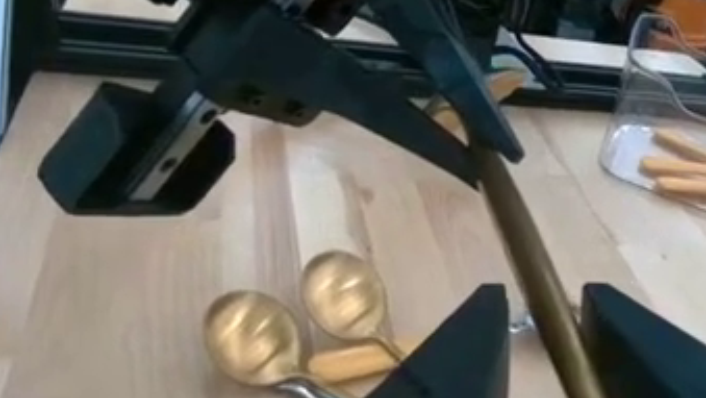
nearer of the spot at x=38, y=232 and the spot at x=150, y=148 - the spot at x=150, y=148
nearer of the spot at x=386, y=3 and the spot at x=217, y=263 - the spot at x=386, y=3
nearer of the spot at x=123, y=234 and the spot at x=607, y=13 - the spot at x=123, y=234
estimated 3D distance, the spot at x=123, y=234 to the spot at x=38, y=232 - 4.5 cm
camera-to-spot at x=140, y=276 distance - 40.7 cm
